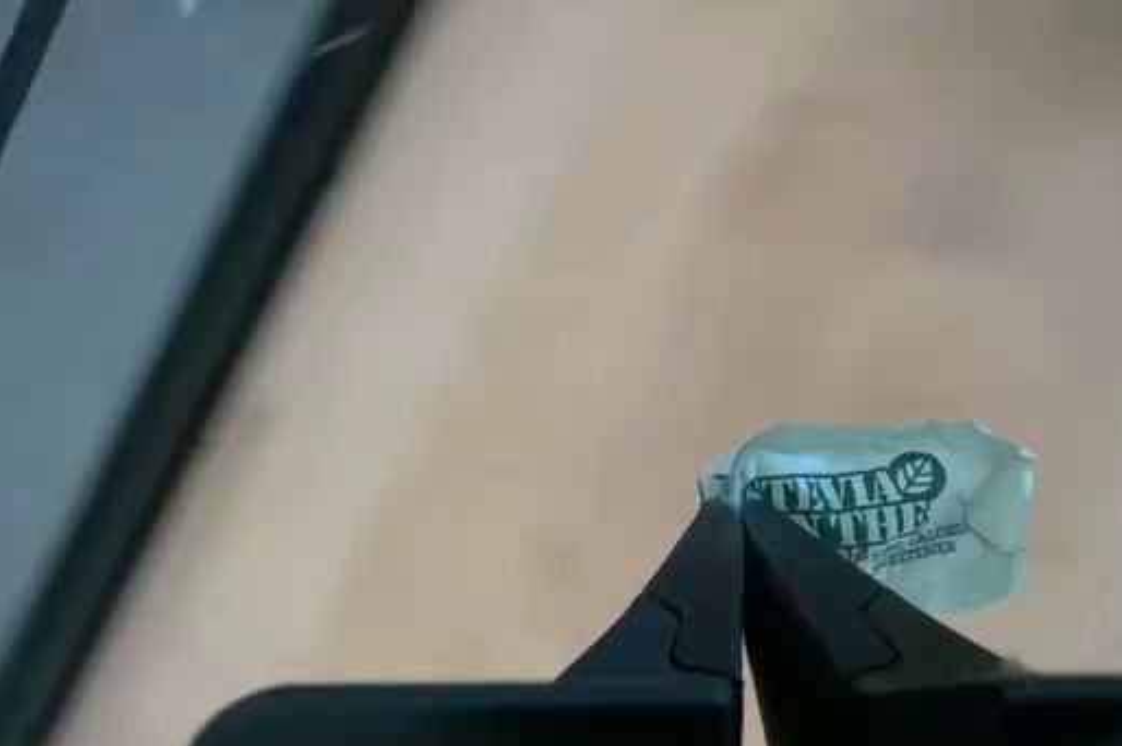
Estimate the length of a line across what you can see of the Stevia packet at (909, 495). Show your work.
Actual size ≈ 4.0 cm
Endpoints: (776, 427), (1022, 554)
Size in the image = √((1022 - 776)² + (554 - 427)²) = 277 px
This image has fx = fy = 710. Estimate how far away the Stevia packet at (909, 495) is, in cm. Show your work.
Depth = focal length × actual size / size in the image = 710 × 4.0 / 277 = 10.3 cm
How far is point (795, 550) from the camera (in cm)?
8.6
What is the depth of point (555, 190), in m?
0.224
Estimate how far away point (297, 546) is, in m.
0.241
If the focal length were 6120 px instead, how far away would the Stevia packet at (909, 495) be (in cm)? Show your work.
Depth = focal length × actual size / size in the image = 6120 × 4.0 / 277 = 88.4 cm
